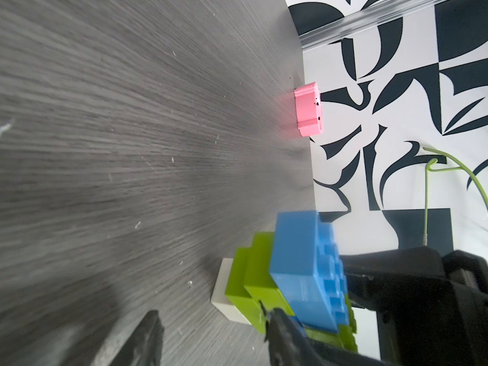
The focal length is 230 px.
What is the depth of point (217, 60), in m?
0.191
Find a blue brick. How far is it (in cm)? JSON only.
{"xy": [307, 265], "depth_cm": 9.3}
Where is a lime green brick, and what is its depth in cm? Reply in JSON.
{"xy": [261, 287], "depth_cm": 11.2}
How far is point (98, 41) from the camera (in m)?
0.097
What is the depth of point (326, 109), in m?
0.678
